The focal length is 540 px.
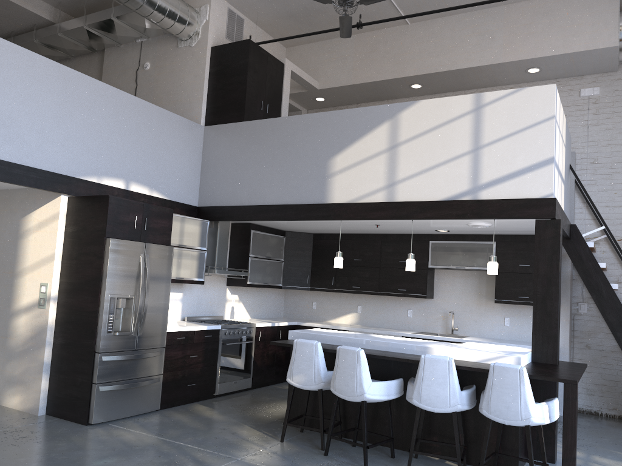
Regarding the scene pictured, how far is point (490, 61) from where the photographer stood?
24.1ft

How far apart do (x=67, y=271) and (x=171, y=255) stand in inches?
41.0

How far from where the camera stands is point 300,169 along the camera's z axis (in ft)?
21.1

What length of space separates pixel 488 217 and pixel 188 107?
4.37 m

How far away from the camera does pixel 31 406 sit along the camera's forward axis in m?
5.33

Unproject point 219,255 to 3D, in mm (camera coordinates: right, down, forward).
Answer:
(-1214, 192, 7153)

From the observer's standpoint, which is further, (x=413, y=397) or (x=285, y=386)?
(x=285, y=386)

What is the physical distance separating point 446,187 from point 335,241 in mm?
3052

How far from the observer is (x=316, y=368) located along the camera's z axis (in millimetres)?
4816

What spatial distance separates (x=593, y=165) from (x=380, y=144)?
3.37 metres

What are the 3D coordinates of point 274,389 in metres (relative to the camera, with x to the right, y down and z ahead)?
(-0.50, 2.03, 7.39)

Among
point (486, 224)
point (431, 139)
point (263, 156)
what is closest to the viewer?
point (431, 139)

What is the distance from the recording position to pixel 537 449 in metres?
4.86

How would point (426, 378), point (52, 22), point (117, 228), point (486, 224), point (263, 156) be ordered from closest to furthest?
point (426, 378) → point (117, 228) → point (486, 224) → point (263, 156) → point (52, 22)

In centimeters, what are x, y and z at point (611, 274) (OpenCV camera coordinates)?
(396, 44, 710)

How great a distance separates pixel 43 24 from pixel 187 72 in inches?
106

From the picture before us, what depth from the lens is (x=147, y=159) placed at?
21.1ft

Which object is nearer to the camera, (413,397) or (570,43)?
(413,397)

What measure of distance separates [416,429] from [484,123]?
3.05m

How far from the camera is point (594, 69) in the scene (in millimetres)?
7305

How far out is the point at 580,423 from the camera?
6.49 m

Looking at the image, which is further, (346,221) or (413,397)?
(346,221)

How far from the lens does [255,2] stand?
768 centimetres
